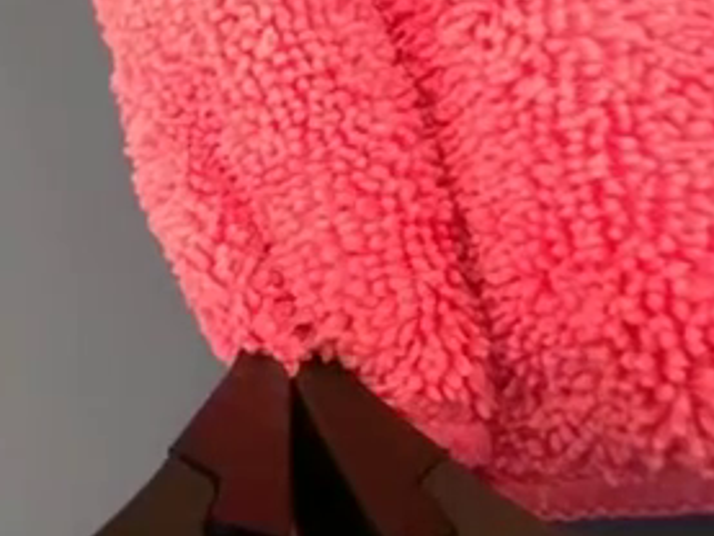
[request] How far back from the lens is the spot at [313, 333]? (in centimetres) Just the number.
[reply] 10.7
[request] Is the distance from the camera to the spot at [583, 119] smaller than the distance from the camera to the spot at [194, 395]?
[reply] Yes.
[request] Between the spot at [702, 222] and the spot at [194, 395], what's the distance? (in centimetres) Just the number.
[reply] 7.9
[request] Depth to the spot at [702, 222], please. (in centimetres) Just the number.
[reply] 11.0
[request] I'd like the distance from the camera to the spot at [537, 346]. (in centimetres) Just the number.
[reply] 11.0
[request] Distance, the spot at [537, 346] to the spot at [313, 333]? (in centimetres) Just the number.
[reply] 2.8
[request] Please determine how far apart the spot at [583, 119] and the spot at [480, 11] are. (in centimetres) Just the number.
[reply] 2.1
